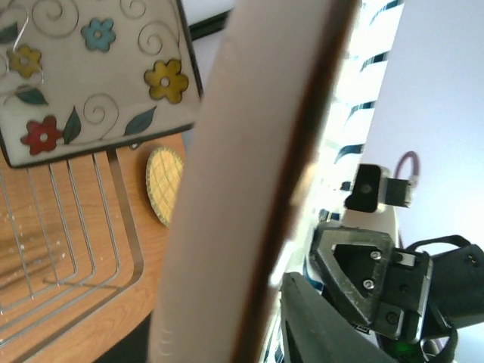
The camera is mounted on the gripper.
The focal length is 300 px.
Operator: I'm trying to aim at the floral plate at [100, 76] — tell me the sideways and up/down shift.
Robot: 0.152 m left, 0.044 m up
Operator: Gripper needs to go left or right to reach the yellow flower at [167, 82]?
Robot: left
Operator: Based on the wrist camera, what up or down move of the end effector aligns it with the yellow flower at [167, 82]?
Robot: 0.036 m up
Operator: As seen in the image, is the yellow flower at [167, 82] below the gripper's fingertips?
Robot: no
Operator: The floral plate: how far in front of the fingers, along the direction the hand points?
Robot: ~0.257 m
